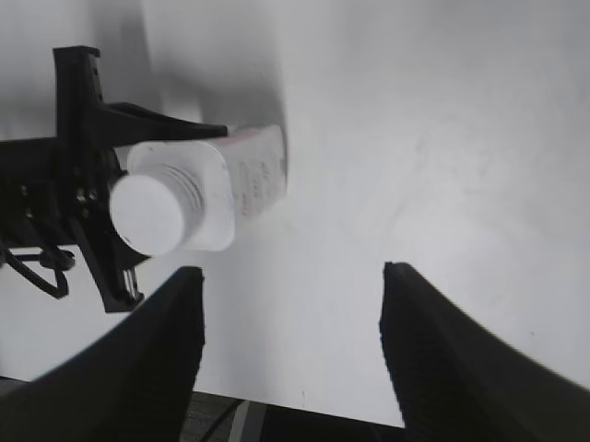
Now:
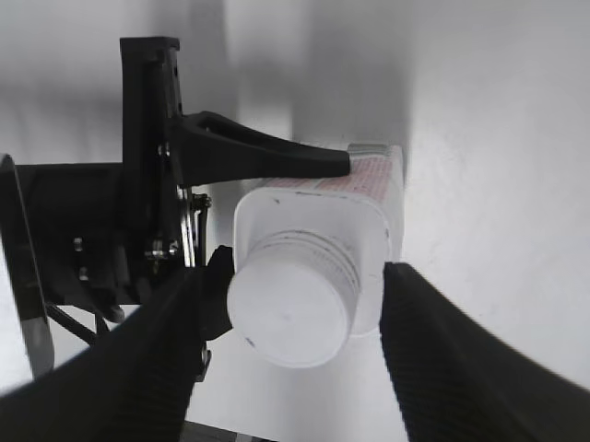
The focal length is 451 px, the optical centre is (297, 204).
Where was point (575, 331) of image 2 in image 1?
[426, 265]
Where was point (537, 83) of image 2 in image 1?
[365, 71]
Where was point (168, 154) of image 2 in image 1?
[88, 128]
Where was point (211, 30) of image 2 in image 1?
[138, 47]
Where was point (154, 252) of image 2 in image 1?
[78, 197]
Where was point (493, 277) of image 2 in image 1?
[361, 226]
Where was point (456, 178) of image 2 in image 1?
[323, 148]
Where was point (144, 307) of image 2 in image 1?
on the gripper
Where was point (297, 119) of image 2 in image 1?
[206, 112]
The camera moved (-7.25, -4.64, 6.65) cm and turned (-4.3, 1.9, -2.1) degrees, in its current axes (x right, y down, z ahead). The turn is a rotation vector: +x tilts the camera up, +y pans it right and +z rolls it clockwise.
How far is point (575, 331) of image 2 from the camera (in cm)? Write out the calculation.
Same point in image 1: (426, 265)
Lens distortion: small
Corrected for the turn = (426, 265) rotated by (4.3, -1.9, 2.1) degrees = (407, 235)
Shift in x = 407 - 575 = -168 px
Pixels from centre = 407 - 297 = 110 px
Depth = (focal length * move right - pixels from centre * move ahead) / shift = (451 * (-7.25) - 110 * 6.65) / (-168) = (-3269.75 - 731.5) / (-168) = -4001.25 / (-168) = 23.8 cm
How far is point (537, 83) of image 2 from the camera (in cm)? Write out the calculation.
Same point in image 1: (365, 71)
Lens distortion: small
Corrected for the turn = (365, 71) rotated by (4.3, -1.9, 2.1) degrees = (357, 36)
Shift in x = 357 - 537 = -180 px
Pixels from centre = 357 - 297 = 60 px
Depth = (focal length * move right - pixels from centre * move ahead) / shift = (451 * (-7.25) - 60 * 6.65) / (-180) = (-3269.75 - 399) / (-180) = -3668.75 / (-180) = 20.4 cm
